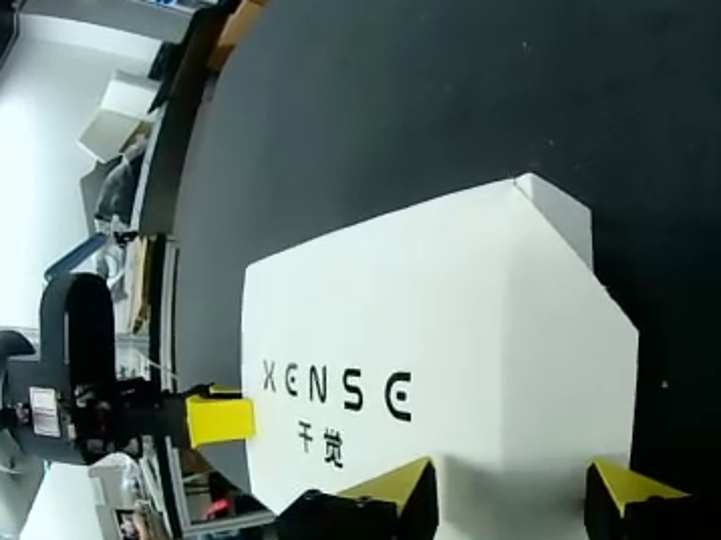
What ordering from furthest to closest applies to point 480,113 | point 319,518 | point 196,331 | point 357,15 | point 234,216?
point 196,331
point 234,216
point 357,15
point 480,113
point 319,518

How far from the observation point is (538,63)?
6.11 inches

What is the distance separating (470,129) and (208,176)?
546 mm

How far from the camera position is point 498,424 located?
95mm

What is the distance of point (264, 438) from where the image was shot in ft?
0.756

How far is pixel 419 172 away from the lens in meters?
0.206

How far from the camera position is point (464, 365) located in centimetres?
11.3

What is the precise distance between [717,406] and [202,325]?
541 millimetres

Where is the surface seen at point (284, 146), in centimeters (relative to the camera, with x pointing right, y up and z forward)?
(-7.3, 10.8, 36.6)

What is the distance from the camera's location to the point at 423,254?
0.436ft

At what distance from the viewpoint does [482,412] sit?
0.103 meters

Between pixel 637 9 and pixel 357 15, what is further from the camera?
pixel 357 15

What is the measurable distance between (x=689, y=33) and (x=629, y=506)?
155 millimetres

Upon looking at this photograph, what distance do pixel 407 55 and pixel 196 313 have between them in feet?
1.489

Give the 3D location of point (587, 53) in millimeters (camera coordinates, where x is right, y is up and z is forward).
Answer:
(82, 90, 136)

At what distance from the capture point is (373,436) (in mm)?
145

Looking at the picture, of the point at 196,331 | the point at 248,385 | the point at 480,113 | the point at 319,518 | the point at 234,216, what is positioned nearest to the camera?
the point at 319,518

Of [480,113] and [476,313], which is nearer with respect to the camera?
[476,313]

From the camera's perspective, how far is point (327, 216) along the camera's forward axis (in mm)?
276

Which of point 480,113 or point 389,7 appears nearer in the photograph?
point 480,113

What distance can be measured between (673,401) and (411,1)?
28.0 centimetres

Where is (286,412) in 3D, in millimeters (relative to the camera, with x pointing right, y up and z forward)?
(-40, -69, 205)

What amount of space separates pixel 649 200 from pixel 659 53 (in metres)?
0.060
